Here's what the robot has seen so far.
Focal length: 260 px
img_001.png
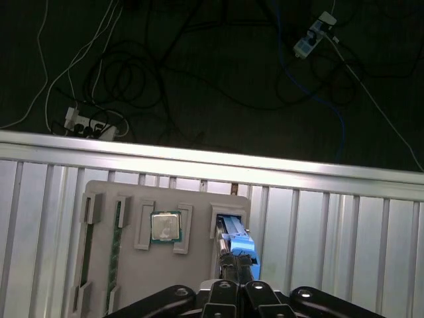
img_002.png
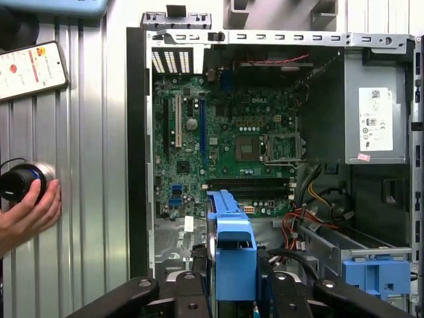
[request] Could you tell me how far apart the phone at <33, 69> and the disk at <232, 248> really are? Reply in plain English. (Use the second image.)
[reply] They're about 48.0 cm apart.
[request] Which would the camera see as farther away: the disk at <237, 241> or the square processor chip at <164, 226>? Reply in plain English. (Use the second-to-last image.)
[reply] The farther one is the square processor chip.
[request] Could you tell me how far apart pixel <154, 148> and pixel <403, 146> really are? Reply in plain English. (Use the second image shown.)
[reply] Just about 35.4 cm.
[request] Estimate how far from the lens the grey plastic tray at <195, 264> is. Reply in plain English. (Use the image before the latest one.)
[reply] The depth is 32.3 cm.
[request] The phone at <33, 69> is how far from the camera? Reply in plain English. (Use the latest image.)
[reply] Approximately 43.8 cm.
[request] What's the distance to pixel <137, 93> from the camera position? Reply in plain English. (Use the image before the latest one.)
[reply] Around 115.5 cm.
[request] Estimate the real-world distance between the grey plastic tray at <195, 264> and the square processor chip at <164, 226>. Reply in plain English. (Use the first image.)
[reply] About 6.2 cm, straight-line.
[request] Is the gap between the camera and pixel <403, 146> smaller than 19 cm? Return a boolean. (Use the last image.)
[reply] false
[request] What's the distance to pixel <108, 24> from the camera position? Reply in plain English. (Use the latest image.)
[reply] Close to 45.5 cm.
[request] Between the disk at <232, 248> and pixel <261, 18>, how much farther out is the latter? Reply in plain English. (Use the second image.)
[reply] 33.1 cm behind.
